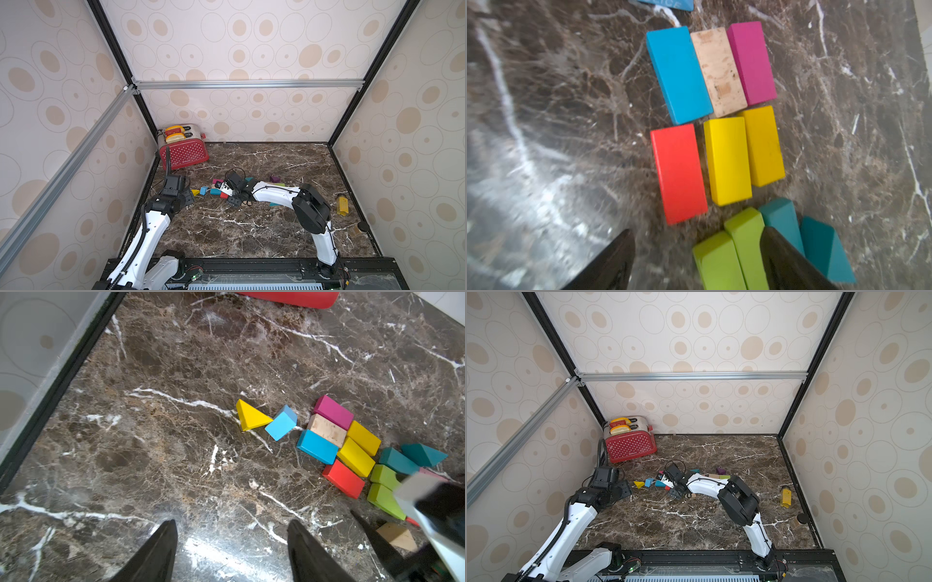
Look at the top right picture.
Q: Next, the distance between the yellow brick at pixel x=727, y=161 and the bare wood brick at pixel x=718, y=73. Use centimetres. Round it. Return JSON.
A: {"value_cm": 6}
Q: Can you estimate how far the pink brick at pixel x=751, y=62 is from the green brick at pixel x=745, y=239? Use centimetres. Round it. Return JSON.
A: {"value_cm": 13}
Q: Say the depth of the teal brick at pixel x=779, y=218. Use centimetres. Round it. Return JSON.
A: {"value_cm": 14}
